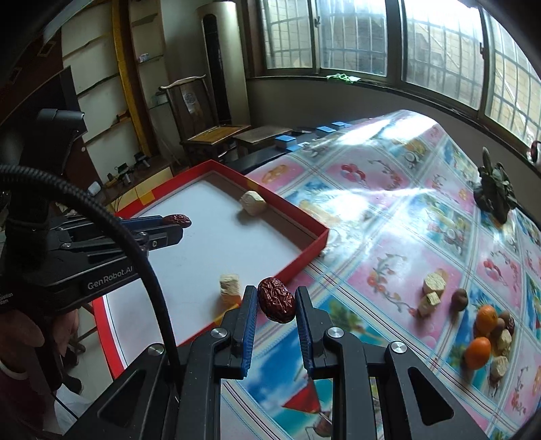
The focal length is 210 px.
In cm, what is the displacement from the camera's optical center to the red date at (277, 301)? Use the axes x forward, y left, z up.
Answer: [11.1, -0.3, -3.3]
